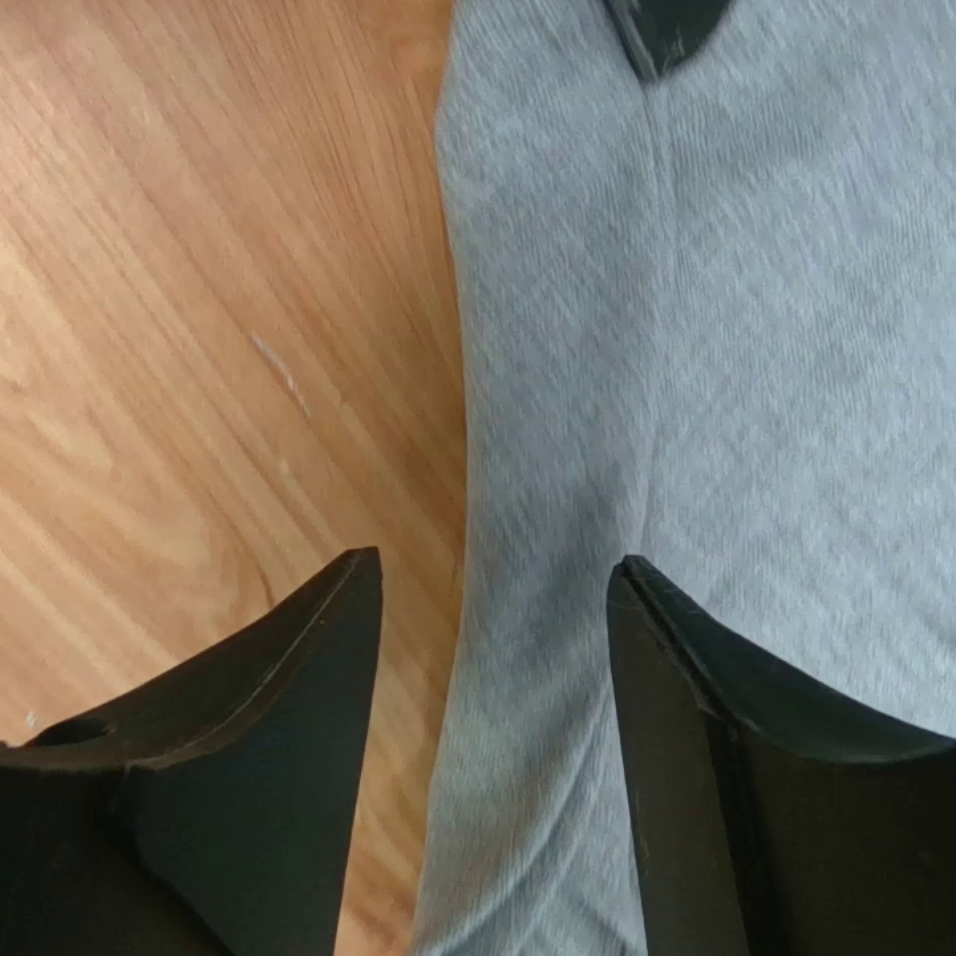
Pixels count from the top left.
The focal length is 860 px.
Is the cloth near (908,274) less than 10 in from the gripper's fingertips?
yes
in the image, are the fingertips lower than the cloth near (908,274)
yes
